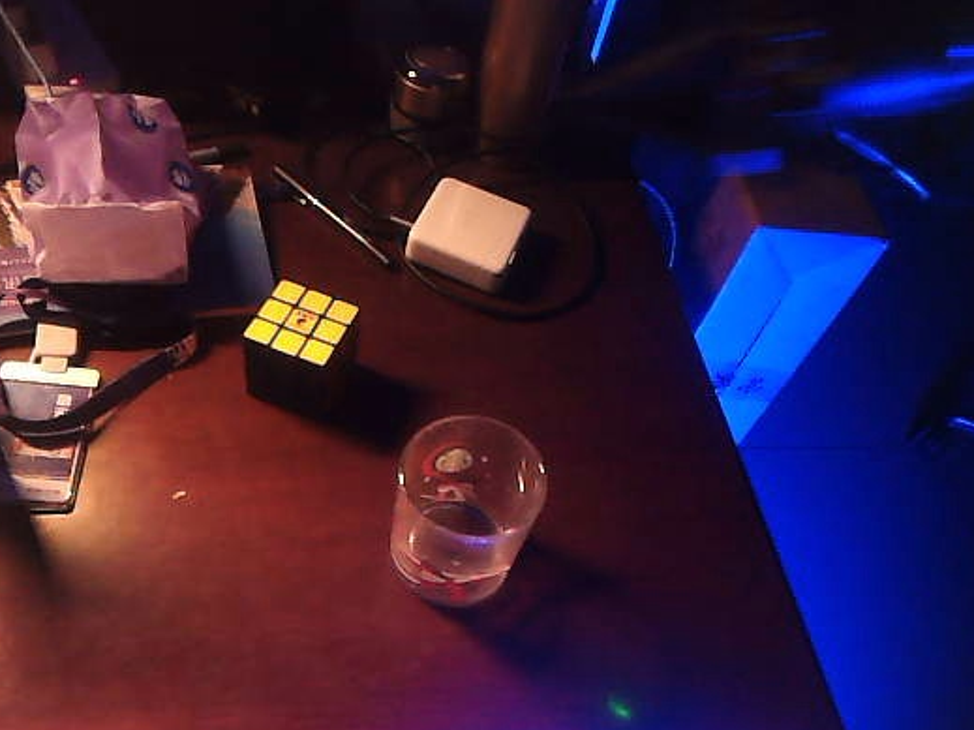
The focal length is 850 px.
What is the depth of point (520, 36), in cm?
64.8
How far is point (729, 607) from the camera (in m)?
0.523
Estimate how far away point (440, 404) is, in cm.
59.0
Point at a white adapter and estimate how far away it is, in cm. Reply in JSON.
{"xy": [468, 231], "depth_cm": 64.7}
